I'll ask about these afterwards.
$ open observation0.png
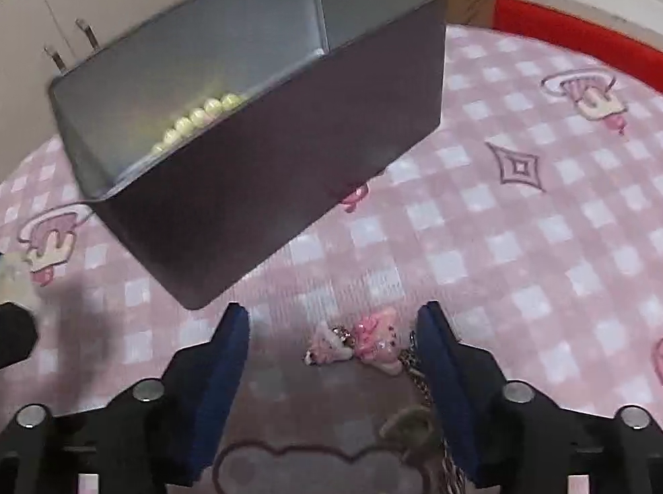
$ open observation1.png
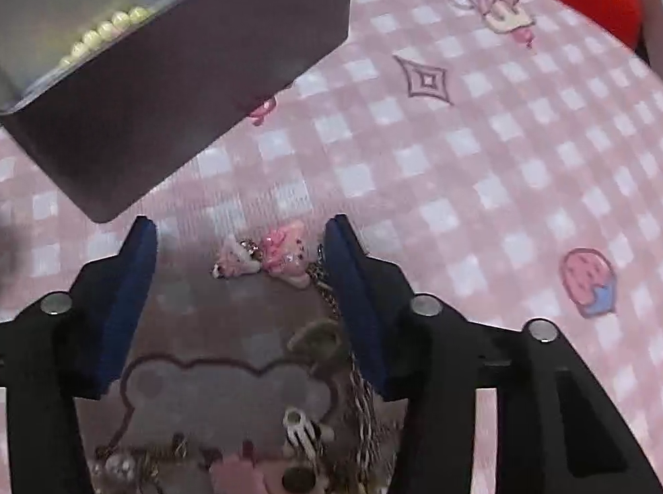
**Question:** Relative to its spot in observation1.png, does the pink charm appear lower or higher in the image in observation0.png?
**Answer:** lower

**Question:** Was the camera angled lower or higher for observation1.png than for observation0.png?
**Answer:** lower

